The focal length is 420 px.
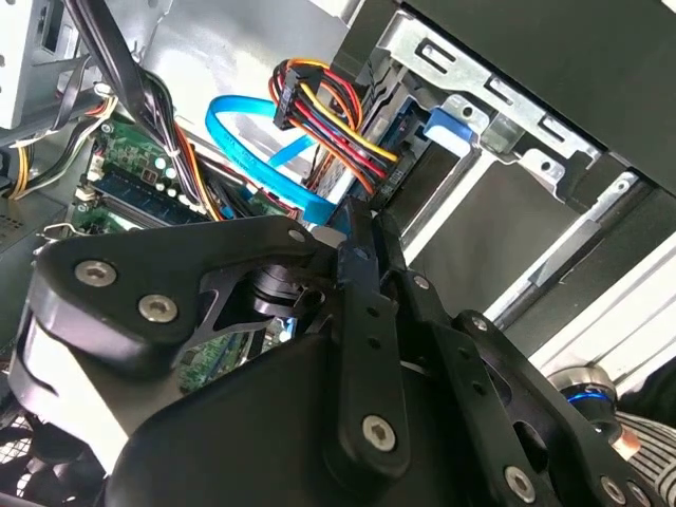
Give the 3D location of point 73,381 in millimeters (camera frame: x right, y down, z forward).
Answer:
(-42, 21, 67)

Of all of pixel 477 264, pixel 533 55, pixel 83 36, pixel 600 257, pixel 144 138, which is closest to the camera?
pixel 533 55

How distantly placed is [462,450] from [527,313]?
0.107 metres

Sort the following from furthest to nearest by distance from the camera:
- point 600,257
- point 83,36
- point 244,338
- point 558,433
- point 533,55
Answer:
point 244,338, point 83,36, point 600,257, point 533,55, point 558,433

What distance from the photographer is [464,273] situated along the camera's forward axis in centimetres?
24.5

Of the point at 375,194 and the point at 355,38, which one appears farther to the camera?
the point at 375,194

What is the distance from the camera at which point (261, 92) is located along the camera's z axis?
29.4 cm

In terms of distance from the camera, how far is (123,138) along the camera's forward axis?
0.298 metres

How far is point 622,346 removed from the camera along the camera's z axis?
1.296ft

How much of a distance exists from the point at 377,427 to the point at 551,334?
0.429ft

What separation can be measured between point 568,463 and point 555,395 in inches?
0.76

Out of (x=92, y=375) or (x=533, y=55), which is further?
(x=533, y=55)

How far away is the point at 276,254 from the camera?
0.101m

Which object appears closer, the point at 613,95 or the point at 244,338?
the point at 613,95

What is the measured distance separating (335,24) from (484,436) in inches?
10.59

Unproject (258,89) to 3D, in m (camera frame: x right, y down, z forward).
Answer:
(-0.055, -0.114, 0.293)

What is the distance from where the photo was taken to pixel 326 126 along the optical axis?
152mm

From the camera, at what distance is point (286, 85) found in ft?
0.495

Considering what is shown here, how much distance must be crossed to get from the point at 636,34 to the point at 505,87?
0.116 ft

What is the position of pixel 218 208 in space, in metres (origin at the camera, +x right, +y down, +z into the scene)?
(-0.077, -0.028, 0.272)

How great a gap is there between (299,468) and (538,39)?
0.124 m

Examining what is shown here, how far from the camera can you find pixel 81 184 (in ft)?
0.964

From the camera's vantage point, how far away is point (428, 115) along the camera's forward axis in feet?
0.496
